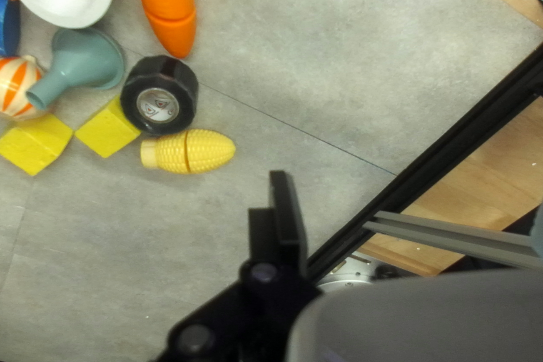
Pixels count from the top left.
How far from the funnel at pixel x=80, y=62 is the toy carrot at pixel x=168, y=4?
=> It's about 8.5cm.
How far from the black roll at pixel x=160, y=94 is the toy corn at pixel x=189, y=151?
=> It's about 5.5cm.
Work out which of the toy carrot and the toy corn is closer to the camera.
=> I'd say the toy carrot.
How much distance separates the camera from the funnel?
=> 32.0cm, roughly.
Quick question, how long is the toy corn?
=> Probably 7.9cm.
Work out how far the black roll is from the camera's viewpoint.
=> It's about 32.8cm away.
